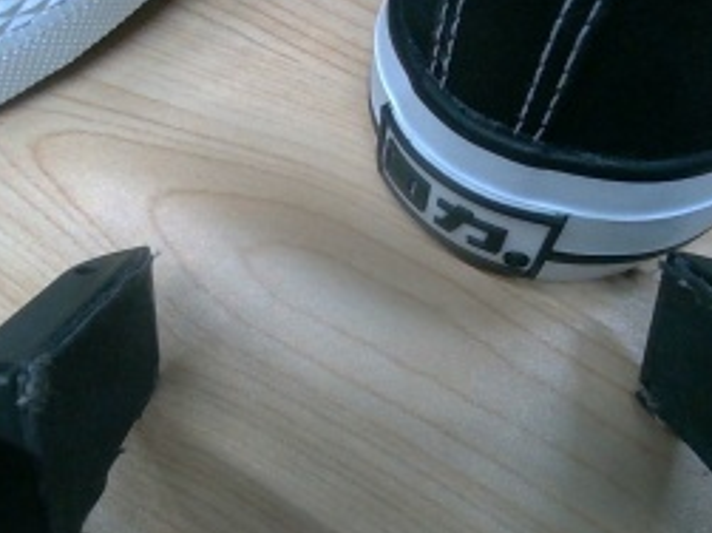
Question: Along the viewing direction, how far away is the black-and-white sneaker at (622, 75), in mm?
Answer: Close to 79mm.

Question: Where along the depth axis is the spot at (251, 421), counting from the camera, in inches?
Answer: It's about 4in away.

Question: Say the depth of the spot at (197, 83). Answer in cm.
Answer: Maybe 13cm.

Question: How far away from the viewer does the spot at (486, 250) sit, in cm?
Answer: Maybe 11cm.

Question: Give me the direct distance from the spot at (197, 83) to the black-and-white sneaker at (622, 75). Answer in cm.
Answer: My estimate is 9cm.

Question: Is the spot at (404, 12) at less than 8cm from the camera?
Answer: No

